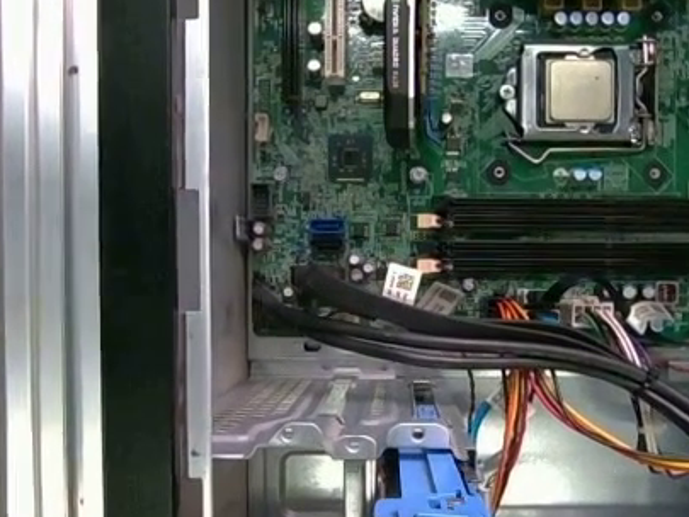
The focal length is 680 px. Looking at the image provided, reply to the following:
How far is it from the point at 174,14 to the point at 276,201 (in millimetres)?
154

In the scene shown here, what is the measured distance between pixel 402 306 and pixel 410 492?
4.25 inches

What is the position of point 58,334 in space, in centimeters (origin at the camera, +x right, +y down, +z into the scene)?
(-14.8, 4.0, 35.5)

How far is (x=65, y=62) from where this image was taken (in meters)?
0.36

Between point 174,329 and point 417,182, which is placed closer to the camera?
point 174,329

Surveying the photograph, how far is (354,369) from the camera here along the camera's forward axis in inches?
13.06

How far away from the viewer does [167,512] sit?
0.563 ft

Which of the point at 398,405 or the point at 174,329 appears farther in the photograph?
the point at 398,405

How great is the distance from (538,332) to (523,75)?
131 mm

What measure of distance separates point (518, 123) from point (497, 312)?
9.2 cm

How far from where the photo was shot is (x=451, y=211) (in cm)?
31.7

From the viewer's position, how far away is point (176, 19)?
17.9cm

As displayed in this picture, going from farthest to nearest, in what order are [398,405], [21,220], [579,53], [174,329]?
[21,220] → [579,53] → [398,405] → [174,329]

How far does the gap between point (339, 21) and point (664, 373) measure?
22.9 cm

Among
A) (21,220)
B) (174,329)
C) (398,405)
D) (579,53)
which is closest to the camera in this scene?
(174,329)

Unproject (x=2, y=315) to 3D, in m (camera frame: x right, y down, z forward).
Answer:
(-0.178, 0.030, 0.358)

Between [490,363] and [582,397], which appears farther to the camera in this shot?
[582,397]

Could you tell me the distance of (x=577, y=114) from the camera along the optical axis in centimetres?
31.5

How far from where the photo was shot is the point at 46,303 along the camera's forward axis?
357 millimetres

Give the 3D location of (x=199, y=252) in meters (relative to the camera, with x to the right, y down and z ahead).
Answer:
(-0.038, -0.001, 0.179)

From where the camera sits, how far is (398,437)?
185 millimetres

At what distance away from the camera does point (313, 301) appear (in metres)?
0.28

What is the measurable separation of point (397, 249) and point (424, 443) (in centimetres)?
15.1
